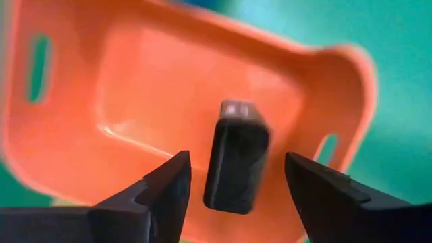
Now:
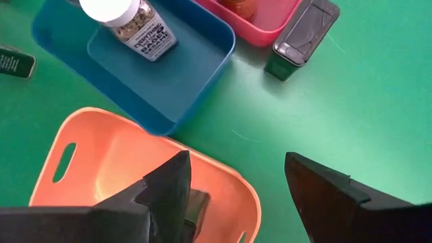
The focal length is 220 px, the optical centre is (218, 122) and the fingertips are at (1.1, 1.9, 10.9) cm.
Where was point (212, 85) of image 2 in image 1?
out of view
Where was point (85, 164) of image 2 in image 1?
[73, 78]
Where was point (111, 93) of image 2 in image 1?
out of view
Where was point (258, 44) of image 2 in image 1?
out of view
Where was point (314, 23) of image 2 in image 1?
out of view
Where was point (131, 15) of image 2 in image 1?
out of view
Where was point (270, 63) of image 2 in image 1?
out of view
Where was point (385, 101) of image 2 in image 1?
out of view
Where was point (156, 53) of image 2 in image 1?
out of view
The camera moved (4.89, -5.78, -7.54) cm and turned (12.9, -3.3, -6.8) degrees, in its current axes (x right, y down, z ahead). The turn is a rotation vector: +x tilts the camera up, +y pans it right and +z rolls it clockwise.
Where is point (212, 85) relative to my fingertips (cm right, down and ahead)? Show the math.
In image 1: out of view, so can't triangulate
Depth ~ 24.8 cm
Right of the camera = (x - centre x) * depth / focal length = (212 - 218) * 24.8 / 220 = -0.7 cm
Down from the camera = (y - centre y) * depth / focal length = (85 - 122) * 24.8 / 220 = -4.2 cm
From the fingertips = (right, down, depth) - fingertips = (-0.7, -4.2, 24.8) - (1.1, 1.9, 10.9) = (-1.8, -6.1, 13.9) cm
Between the fingers? no
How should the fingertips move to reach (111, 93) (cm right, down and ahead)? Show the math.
In image 1: out of view, so can't triangulate
Depth ~ 22.8 cm
Right of the camera = (x - centre x) * depth / focal length = (111 - 218) * 22.8 / 220 = -11.1 cm
Down from the camera = (y - centre y) * depth / focal length = (93 - 122) * 22.8 / 220 = -3.0 cm
From the fingertips = (right, down, depth) - fingertips = (-11.1, -3.0, 22.8) - (1.1, 1.9, 10.9) = (-12.2, -4.9, 11.9) cm
Between the fingers? no
